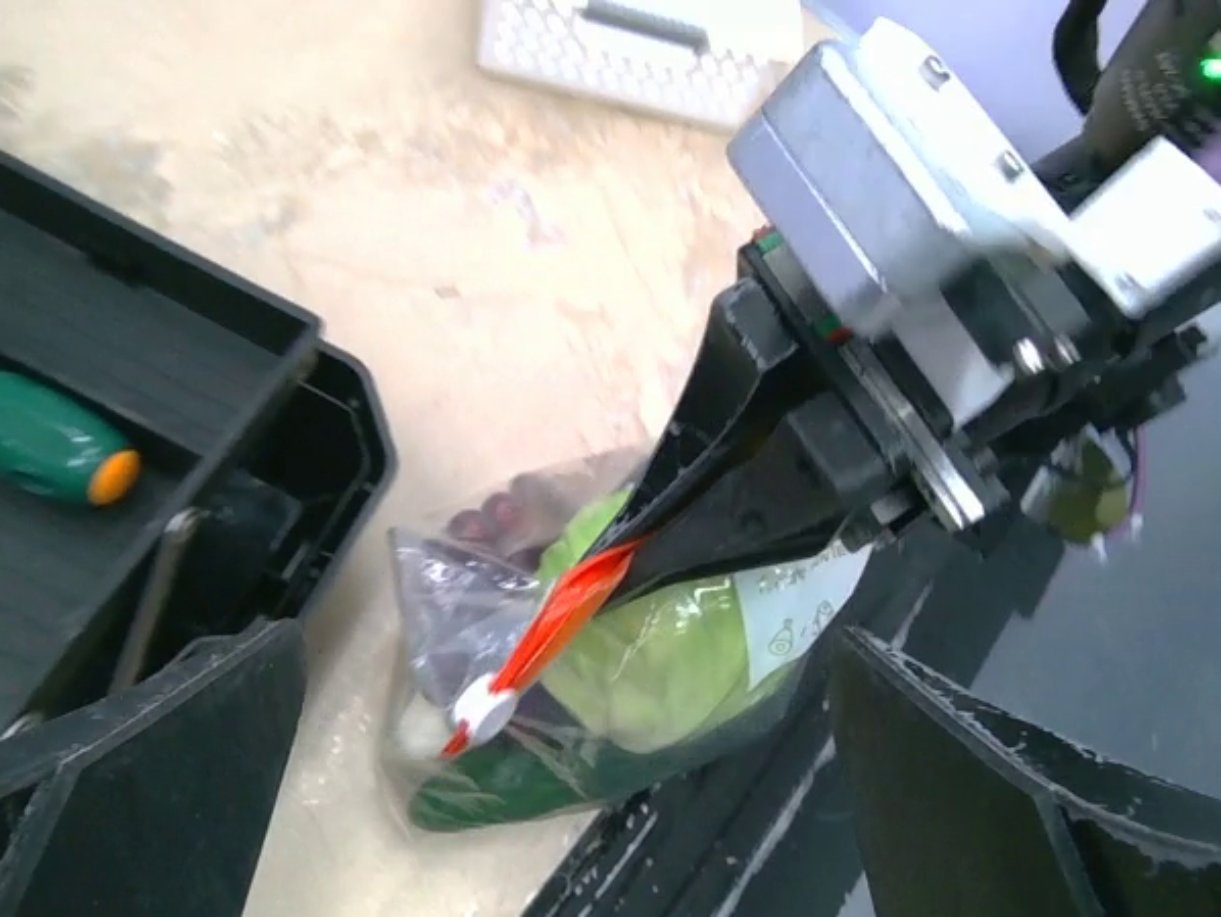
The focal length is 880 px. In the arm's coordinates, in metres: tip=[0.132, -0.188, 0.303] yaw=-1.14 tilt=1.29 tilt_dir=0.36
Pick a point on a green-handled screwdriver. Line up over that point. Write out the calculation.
Green-handled screwdriver: pixel (9, 423)
Where the gripper would land: (488, 737)
Error right in the picture ≈ -0.133 m
Error up in the picture ≈ 0.073 m
Picture right, in the arm's axes = (cos(yaw), sin(yaw)) = (cos(-1.14), sin(-1.14)) = (0.418, -0.909)
Picture up, in the arm's axes = (-sin(yaw), cos(yaw)) = (0.909, 0.418)
Move = error right · picture right + error up · picture up = -0.133 · (0.418, -0.909) + 0.073 · (0.909, 0.418) = (0.011, 0.151) m
Goal = tip + move = (0.132, -0.188) + (0.011, 0.151) = (0.143, -0.037) m
Length of the move = √(0.011² + 0.151²) = 0.151 m
Lined up before moving (within 0.02 m)? 0.151 ≥ 0.02, so no
